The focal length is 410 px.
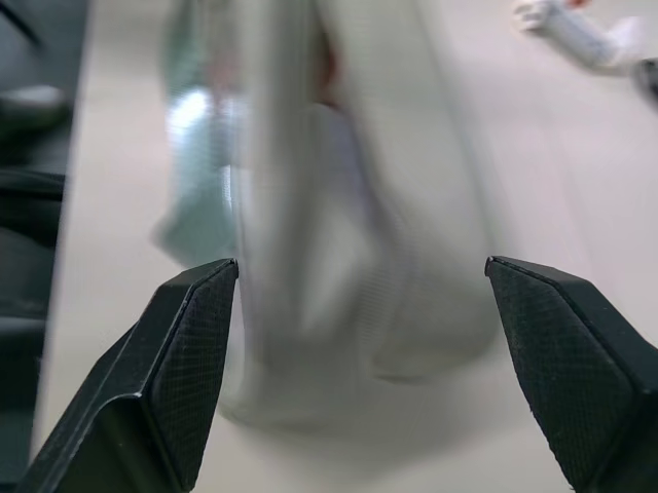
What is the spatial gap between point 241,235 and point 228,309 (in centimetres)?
1.9

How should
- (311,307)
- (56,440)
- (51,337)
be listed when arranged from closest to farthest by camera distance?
(56,440)
(311,307)
(51,337)

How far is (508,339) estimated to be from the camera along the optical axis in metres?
0.09

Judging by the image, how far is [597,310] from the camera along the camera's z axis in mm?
69

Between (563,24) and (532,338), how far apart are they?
17.26 inches

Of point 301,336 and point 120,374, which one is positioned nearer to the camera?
point 120,374

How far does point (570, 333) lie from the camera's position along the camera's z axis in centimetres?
7.0

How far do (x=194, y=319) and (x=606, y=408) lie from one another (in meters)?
0.07

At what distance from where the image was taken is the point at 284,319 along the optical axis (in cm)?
10.1

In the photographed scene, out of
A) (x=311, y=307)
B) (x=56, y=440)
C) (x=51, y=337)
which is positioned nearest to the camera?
(x=56, y=440)

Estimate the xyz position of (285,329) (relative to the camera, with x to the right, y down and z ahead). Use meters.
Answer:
(-0.010, 0.021, 0.102)

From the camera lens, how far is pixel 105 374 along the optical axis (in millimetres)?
60

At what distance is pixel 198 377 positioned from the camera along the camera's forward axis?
0.238ft

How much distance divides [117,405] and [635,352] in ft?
0.25

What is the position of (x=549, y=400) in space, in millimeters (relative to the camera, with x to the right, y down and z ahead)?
(42, 29, 75)

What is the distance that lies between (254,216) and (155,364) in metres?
0.05

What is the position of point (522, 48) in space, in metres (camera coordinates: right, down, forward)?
(0.199, -0.198, 0.401)

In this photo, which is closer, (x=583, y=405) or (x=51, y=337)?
(x=583, y=405)

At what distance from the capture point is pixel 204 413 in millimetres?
76

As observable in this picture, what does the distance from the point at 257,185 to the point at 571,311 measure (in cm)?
7.3

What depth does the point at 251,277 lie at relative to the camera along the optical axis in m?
0.10

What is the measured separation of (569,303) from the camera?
0.235 feet

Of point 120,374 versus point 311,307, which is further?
point 311,307
